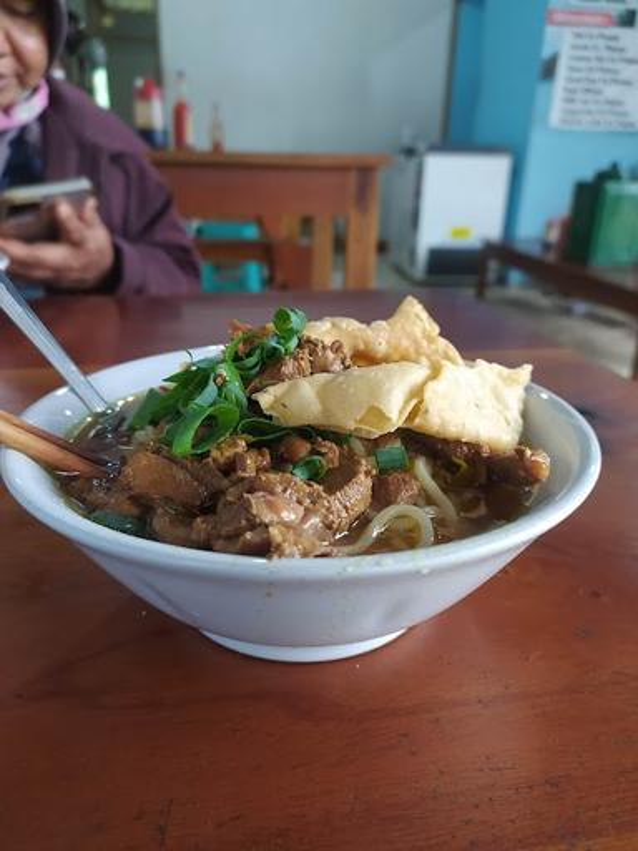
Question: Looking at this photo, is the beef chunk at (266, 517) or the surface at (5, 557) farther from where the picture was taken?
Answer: the surface at (5, 557)

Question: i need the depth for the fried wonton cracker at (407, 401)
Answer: around 29.4 centimetres

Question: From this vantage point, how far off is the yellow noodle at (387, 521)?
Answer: around 29.9 centimetres

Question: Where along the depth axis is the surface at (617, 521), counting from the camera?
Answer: around 35.6 centimetres

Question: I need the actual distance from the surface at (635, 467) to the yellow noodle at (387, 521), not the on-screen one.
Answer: around 14.9 centimetres

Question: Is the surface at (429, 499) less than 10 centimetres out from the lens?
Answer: no

